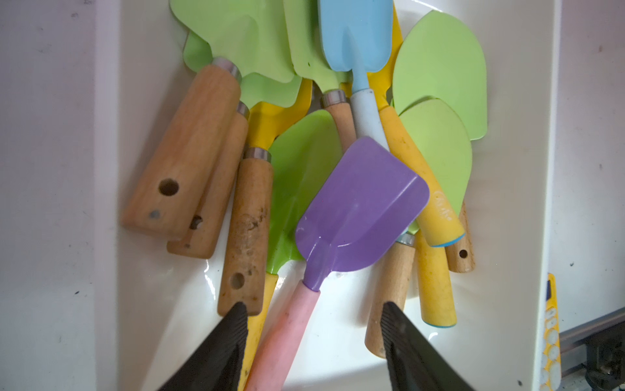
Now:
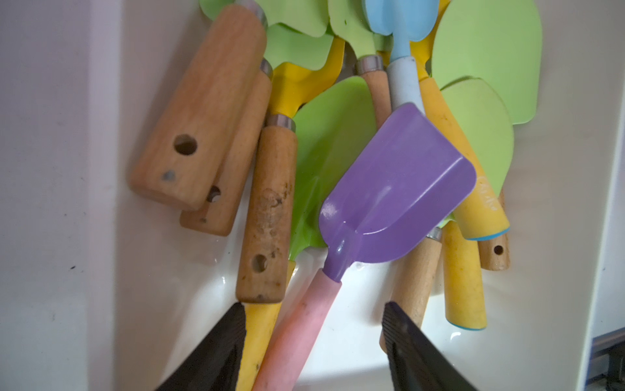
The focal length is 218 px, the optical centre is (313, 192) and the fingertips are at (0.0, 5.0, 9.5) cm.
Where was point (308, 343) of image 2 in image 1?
[292, 349]
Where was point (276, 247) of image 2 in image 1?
[253, 266]
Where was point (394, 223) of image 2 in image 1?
[363, 235]
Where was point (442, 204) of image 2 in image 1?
[403, 217]
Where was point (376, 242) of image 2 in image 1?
[348, 253]
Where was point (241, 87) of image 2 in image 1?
[217, 132]
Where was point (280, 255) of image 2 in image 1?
[256, 272]
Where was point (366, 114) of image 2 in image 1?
[333, 142]
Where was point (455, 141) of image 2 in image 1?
[412, 162]
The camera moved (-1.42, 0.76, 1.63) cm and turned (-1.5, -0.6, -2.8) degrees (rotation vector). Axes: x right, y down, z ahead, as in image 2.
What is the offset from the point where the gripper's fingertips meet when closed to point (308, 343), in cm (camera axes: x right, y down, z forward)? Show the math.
Match in image 1: (292, 349)
Lens distortion: small
With the camera's turn undone = (292, 349) rotated by (1.5, 0.6, 2.8) degrees = (287, 339)
Disparity in x = 287 - 308 = -21 px
Pixels from centre = 287 - 313 = -26 px
Depth = (focal length * move right - pixels from centre * move ahead) / disparity = (218 * (-1.42) - (-26) * 1.63) / (-21) = (-309.56 - (-42.38)) / (-21) = -267.18 / (-21) = 12.7 cm
Right of the camera ~ -0.3 cm
Down from the camera ~ 8.2 cm
Offset = (right, down, depth) - fingertips = (-0.3, 8.2, 12.7) - (0.0, 5.0, 9.5) = (-0.3, 3.2, 3.2) cm
Between the fingers? no
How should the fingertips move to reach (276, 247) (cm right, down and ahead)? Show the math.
Match in image 1: (253, 266)
Lens distortion: small
With the camera's turn undone = (253, 266) rotated by (1.5, 0.6, 2.8) degrees = (253, 257)
Disparity in x = 253 - 276 = -23 px
Pixels from centre = 253 - 313 = -60 px
Depth = (focal length * move right - pixels from centre * move ahead) / disparity = (218 * (-1.42) - (-60) * 1.63) / (-23) = (-309.56 - (-97.8)) / (-23) = -211.76 / (-23) = 9.2 cm
Right of the camera = (x - centre x) * depth / focal length = (276 - 313) * 9.2 / 218 = -1.6 cm
Down from the camera = (y - centre y) * depth / focal length = (247 - 192) * 9.2 / 218 = 2.3 cm
Offset = (right, down, depth) - fingertips = (-1.6, 2.3, 9.2) - (0.0, 5.0, 9.5) = (-1.6, -2.7, -0.3) cm
Between the fingers? no
